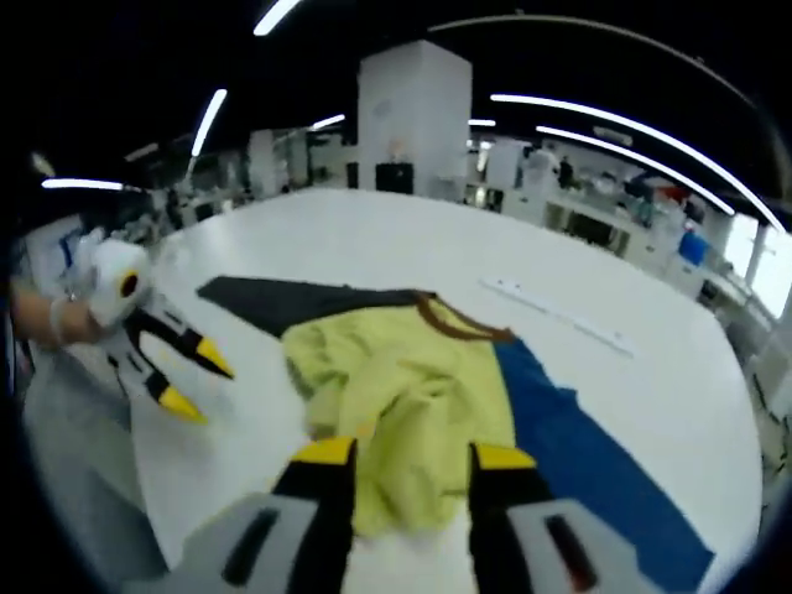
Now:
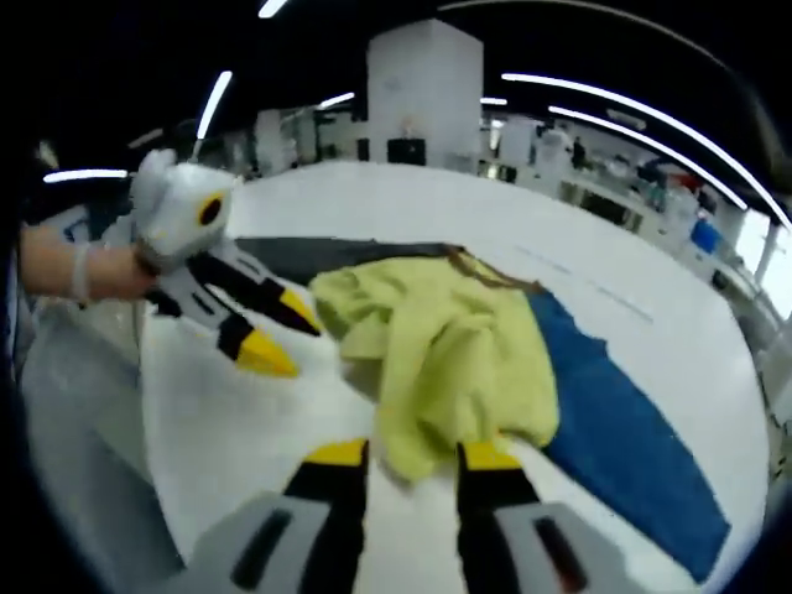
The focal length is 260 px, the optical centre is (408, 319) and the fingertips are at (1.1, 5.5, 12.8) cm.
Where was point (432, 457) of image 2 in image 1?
[388, 517]
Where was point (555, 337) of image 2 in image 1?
[520, 391]
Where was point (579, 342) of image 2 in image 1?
[546, 394]
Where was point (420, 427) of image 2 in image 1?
[375, 489]
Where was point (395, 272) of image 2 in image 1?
[361, 327]
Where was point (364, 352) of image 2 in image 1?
[325, 416]
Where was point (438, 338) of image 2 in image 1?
[388, 410]
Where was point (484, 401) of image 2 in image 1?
[430, 473]
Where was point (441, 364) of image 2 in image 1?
[393, 433]
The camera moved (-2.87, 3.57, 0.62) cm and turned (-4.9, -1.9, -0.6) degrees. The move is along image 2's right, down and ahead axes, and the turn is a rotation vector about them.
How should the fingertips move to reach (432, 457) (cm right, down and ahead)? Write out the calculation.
Same point in image 1: (388, 517)
Lens distortion: too large to triangulate
Depth by eye ≈ 15.0 cm
Right of the camera ≈ 1.6 cm
Down from the camera ≈ 8.9 cm
Offset = (right, down, depth) − fingertips = (1.6, 8.9, 15.0) − (1.1, 5.5, 12.8) = (0.5, 3.4, 2.2) cm
Between the fingers? no
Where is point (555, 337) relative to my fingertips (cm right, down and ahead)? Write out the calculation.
Same point in image 1: (520, 391)
Lens distortion: too large to triangulate
Depth by eye ≈ 23.3 cm
Right of the camera ≈ 14.8 cm
Down from the camera ≈ 1.8 cm
Offset = (right, down, depth) − fingertips = (14.8, 1.8, 23.3) − (1.1, 5.5, 12.8) = (13.7, -3.7, 10.5) cm
Between the fingers? no
